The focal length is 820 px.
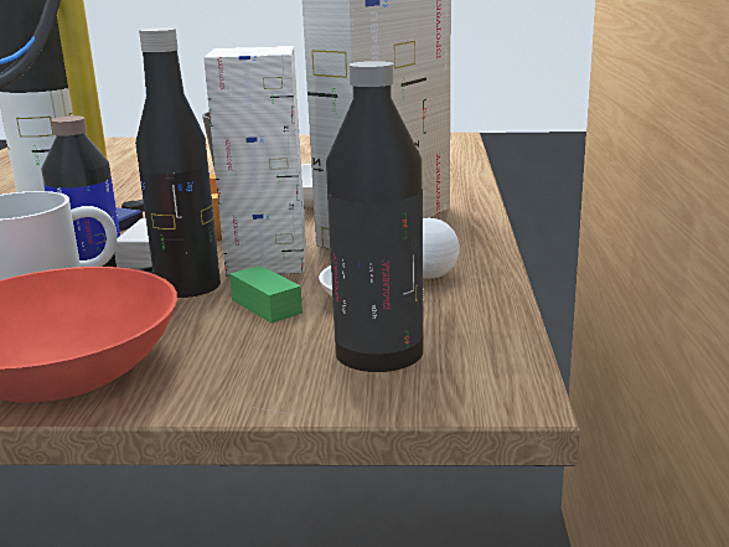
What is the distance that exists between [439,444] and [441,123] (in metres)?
0.489

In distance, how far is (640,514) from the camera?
1.061 meters

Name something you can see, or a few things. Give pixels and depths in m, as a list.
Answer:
- box (257,158): 0.752 m
- bottle (175,174): 0.706 m
- mug (26,235): 0.700 m
- block (265,293): 0.683 m

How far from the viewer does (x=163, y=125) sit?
696mm

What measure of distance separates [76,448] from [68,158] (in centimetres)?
33.1

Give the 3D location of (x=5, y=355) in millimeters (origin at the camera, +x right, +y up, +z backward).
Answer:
(-273, -62, -632)

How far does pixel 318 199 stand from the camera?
0.844m

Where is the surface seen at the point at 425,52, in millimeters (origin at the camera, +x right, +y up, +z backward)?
(66, 235, -873)

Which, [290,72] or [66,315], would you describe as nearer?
[66,315]

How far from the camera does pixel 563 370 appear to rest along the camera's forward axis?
2.233 metres

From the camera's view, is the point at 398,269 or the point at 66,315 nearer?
the point at 398,269

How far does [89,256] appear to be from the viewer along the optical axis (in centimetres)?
80.5

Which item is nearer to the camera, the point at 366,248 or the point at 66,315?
the point at 366,248

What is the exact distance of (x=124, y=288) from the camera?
0.671 meters

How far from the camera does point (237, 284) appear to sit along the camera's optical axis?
28.40 inches

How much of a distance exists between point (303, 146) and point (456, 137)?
0.843ft

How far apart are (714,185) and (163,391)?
548mm

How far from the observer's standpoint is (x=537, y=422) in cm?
52.8
